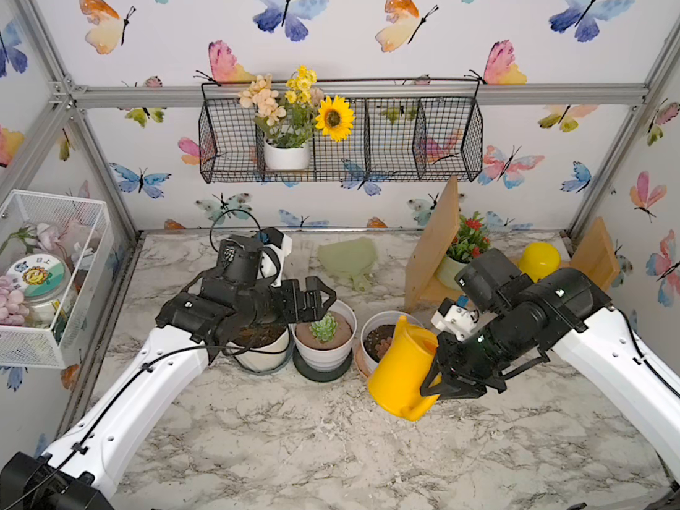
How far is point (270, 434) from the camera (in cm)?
89.5
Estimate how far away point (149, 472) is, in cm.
85.2
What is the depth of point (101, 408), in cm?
45.7
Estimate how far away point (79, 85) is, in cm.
94.2
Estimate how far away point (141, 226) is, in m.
1.254
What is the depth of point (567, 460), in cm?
86.4
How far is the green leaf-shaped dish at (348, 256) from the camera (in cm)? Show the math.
Edges: (322, 242), (375, 269)
Real size ≈ 15.2 cm
Size in the image = √((375 − 322)² + (269 − 242)²) = 59 px
Focal length ≈ 470 px
Depth = focal length × real size / size in the image = 470 × 15.2 / 59 = 121.1 cm
